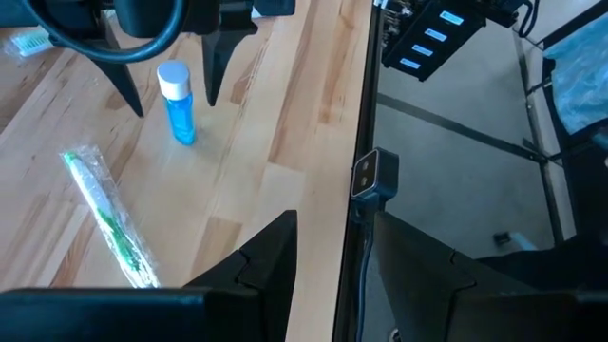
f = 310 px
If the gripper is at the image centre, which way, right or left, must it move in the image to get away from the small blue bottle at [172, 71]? right
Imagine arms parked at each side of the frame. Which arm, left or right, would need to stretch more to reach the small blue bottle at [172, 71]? right
